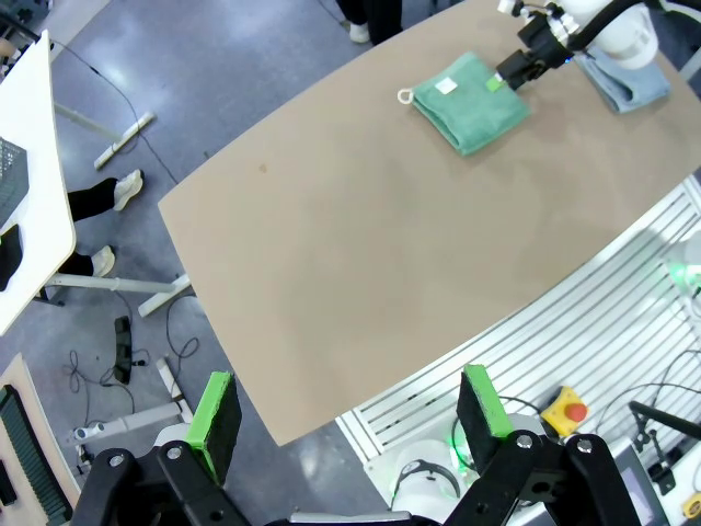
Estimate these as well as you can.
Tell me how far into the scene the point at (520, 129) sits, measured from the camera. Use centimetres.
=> 68.0 centimetres.
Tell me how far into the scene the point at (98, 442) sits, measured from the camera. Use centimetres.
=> 185.6 centimetres.
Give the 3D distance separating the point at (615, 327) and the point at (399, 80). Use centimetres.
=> 69.8 centimetres.
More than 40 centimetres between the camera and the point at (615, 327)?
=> Yes.
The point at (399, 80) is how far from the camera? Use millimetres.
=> 741 millimetres.
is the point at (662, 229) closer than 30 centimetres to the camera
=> No.
